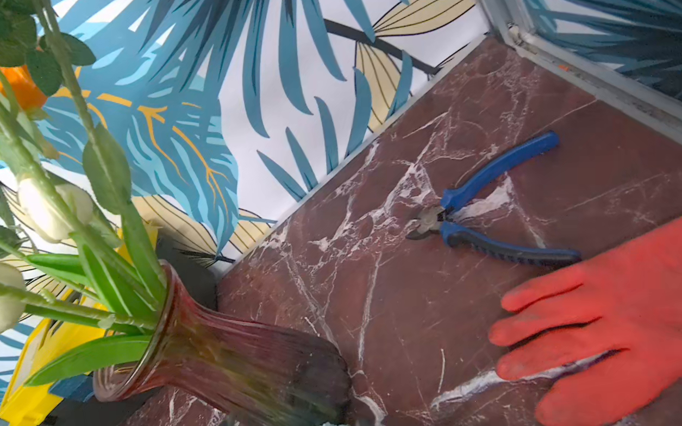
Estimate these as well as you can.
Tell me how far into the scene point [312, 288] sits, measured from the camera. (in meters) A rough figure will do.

0.47 meters

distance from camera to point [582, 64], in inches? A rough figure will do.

16 inches

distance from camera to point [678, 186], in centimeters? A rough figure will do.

30 centimeters

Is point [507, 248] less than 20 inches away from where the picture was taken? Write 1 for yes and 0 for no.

1

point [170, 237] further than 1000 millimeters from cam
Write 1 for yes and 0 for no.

0

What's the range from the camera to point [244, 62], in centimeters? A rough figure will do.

47 centimeters

